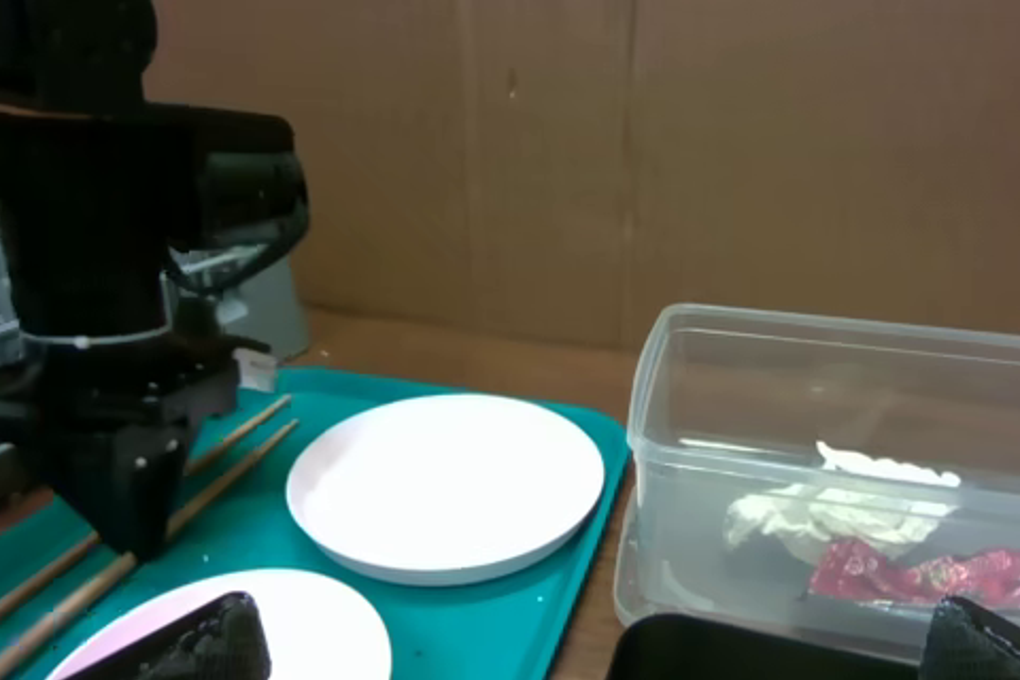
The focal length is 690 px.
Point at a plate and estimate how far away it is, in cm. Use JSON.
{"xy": [449, 487], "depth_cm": 42.8}
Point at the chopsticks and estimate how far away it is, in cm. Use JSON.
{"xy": [96, 589], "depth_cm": 33.4}
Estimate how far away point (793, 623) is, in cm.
32.2
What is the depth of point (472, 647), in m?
0.322
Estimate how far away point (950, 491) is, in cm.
27.4
